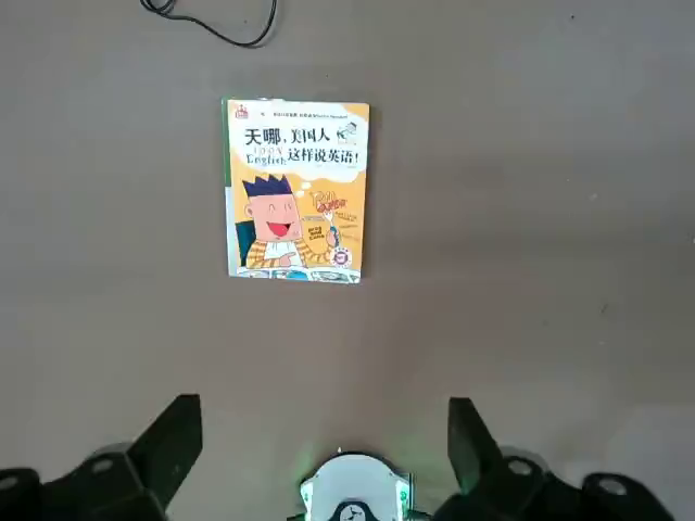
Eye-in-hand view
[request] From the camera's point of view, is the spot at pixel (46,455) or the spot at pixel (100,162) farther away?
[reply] spot at pixel (46,455)
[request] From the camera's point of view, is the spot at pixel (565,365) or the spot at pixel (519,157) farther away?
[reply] spot at pixel (565,365)
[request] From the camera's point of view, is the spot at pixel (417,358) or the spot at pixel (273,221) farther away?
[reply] spot at pixel (417,358)
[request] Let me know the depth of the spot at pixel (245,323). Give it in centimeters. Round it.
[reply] 64
